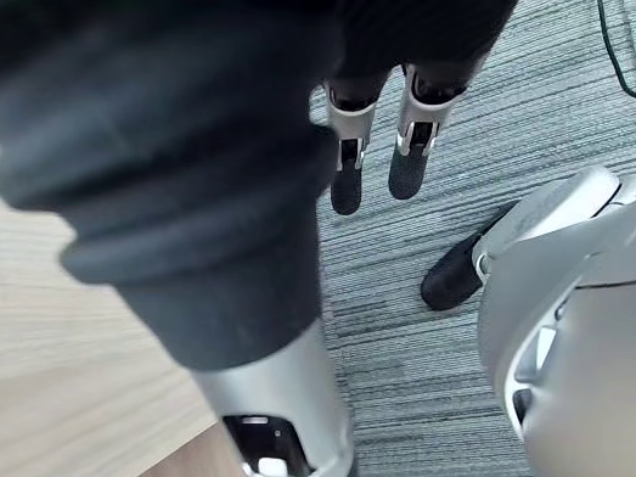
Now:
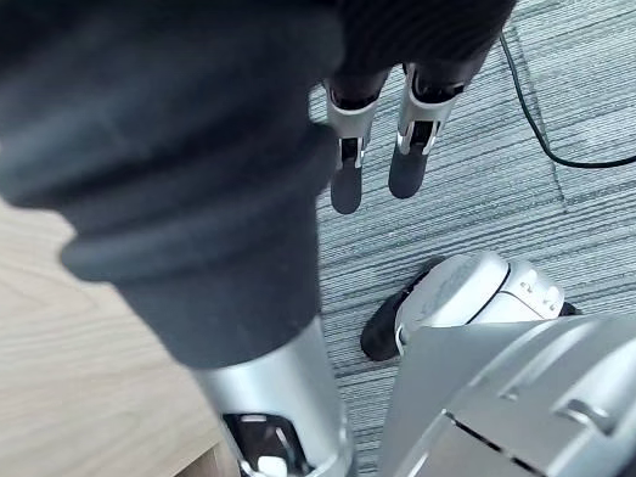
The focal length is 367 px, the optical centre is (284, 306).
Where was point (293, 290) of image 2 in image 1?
on the gripper
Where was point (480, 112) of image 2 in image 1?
[568, 43]
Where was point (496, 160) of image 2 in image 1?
[583, 95]
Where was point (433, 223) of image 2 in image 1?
[509, 164]
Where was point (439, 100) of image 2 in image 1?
on the gripper
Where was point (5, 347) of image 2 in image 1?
hidden
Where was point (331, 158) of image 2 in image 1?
on the gripper
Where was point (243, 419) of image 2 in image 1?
on the gripper
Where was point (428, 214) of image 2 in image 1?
[504, 154]
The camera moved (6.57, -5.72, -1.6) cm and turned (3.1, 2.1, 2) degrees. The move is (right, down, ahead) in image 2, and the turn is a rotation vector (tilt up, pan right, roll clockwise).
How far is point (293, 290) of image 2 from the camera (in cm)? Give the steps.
Same point in image 1: it moves with the camera, so can't triangulate
Estimated depth ≈ 6.2 cm
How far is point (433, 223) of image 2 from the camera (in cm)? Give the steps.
Same point in image 1: (509, 164)
Lens distortion: small
With the camera's turn undone = (509, 164) rotated by (-3.1, -2.1, -2) degrees = (482, 182)
Parallax in x = 482 - 433 = 49 px
Pixels from centre = 482 - 284 = 198 px
Depth = (focal length · move right - pixels from centre · move ahead) / parallax = (367 · 6.57 - 198 · (-1.6)) / 49 = (2411.19 - (-316.8)) / 49 = 2727.99 / 49 = 55.7 cm
